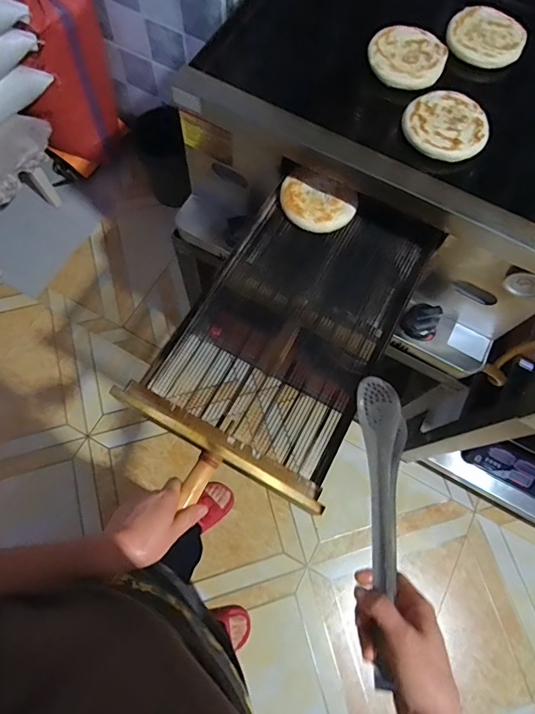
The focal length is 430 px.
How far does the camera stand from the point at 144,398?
1.733 ft

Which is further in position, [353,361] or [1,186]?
[1,186]

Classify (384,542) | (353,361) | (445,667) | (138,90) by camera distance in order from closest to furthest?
1. (445,667)
2. (384,542)
3. (353,361)
4. (138,90)

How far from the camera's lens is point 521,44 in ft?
2.320

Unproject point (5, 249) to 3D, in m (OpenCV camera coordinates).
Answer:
(-0.958, -0.395, 1.577)

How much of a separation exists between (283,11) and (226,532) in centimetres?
125.4

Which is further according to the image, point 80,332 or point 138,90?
point 138,90

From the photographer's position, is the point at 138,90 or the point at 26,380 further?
the point at 138,90

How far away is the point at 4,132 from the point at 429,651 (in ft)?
5.168

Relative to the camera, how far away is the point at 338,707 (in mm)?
1124

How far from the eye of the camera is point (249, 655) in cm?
122.5

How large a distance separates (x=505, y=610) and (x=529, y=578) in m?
0.114

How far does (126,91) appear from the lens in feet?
5.559

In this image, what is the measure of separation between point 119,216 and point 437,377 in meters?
1.370

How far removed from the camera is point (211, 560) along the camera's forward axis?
4.078ft

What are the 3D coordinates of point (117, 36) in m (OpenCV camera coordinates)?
(-0.517, -1.108, 1.491)

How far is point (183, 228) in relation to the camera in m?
0.843

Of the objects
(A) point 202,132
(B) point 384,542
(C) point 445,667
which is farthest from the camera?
(A) point 202,132

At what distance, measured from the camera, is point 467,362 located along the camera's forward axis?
30.38 inches

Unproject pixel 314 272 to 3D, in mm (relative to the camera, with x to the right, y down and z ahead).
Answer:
(73, -131, 670)

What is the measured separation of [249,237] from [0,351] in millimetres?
1108

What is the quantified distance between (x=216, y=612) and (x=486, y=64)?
1393mm

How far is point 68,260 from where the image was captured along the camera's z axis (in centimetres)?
162.8
